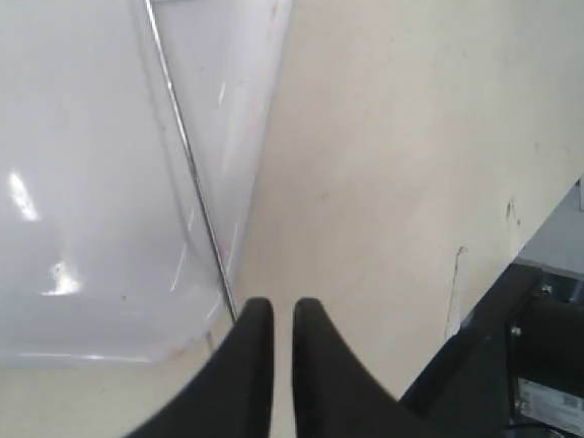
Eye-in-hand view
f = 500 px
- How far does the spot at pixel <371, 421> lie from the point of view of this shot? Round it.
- 0.07 m
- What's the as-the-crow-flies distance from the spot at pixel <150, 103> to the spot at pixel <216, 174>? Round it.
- 0.04 m
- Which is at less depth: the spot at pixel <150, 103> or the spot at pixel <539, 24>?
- the spot at pixel <150, 103>
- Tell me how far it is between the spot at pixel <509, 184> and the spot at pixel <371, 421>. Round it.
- 0.41 m
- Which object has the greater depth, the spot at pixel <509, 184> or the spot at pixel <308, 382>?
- the spot at pixel <509, 184>
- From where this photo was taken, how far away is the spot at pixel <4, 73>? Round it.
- 0.14 m
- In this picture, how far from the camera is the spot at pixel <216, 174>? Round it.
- 0.19 m
